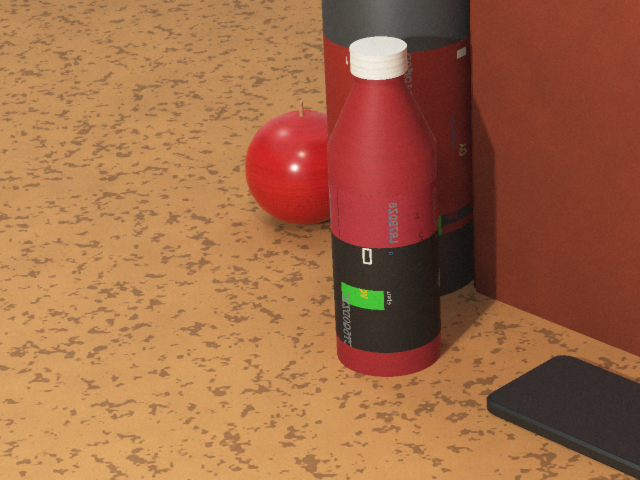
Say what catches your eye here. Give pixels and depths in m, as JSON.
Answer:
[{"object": "bottle", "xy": [384, 219], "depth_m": 1.065}]

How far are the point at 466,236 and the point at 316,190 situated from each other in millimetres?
112

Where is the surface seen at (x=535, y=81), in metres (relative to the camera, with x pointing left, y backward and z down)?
(-0.118, -1.101, -0.087)

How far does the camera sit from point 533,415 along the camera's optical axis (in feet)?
3.430

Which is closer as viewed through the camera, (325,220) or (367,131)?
(367,131)

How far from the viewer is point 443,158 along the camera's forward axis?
1.154 meters

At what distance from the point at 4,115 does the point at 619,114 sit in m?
0.576

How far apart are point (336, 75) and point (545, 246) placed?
0.153 m

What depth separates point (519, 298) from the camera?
116.8 centimetres

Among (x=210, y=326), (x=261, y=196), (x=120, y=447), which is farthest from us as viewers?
(x=261, y=196)

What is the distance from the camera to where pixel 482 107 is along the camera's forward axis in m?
1.137

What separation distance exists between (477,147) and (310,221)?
0.523 ft

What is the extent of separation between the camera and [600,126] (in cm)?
107.7

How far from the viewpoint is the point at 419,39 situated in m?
1.118

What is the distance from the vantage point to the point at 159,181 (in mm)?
1363

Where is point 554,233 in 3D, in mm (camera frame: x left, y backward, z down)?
(-131, -1129, -4)

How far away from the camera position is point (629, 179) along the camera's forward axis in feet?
3.525

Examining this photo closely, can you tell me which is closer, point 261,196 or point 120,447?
point 120,447
